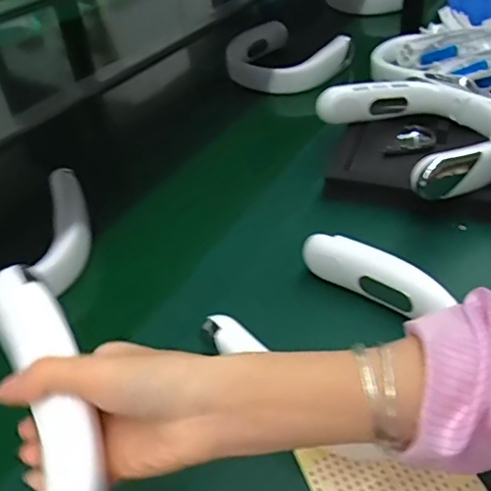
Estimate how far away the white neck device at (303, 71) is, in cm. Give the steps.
Opposite edges: (227, 45), (343, 69)
Real span ≈ 20.7 cm
Span in the image = √((343 - 227)² + (69 - 45)²) = 118 px
Focal length ≈ 550 px
Distance from the camera = focal length × real span / span in the image = 550 × 20.7 / 118 = 96.5 cm
